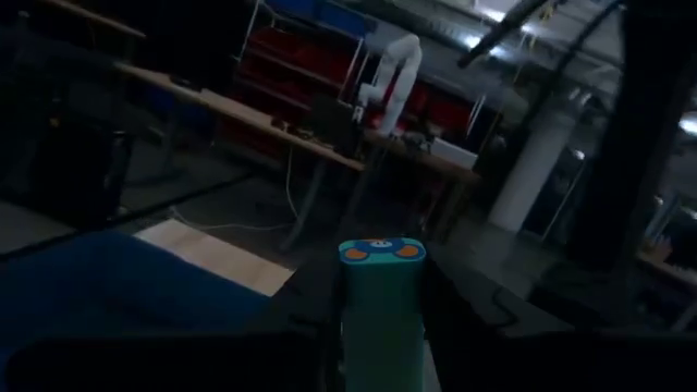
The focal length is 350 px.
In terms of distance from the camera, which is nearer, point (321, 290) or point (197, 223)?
point (321, 290)

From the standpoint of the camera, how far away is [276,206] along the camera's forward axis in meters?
3.194

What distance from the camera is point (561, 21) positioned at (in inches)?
141.57

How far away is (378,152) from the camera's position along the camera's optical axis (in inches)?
88.46

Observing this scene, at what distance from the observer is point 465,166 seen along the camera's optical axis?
88.43 inches

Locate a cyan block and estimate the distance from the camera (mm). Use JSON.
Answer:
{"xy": [381, 310], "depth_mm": 90}

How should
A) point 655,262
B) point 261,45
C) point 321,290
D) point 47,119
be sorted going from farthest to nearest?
point 655,262
point 261,45
point 47,119
point 321,290

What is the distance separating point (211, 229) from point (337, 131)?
1.078 m

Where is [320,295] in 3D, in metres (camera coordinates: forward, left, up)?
(0.071, 0.006, -0.019)

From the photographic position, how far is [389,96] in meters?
2.240

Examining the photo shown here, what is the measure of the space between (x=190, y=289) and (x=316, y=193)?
7.774 feet

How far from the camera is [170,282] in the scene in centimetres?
25.8

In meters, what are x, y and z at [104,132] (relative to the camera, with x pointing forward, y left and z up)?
(1.685, 1.191, 0.324)

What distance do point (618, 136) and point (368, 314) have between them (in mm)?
268

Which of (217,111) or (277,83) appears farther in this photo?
(277,83)

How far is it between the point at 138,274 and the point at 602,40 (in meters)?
4.762

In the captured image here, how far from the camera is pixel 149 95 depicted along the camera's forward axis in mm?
3391

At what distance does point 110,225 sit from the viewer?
1.910 meters
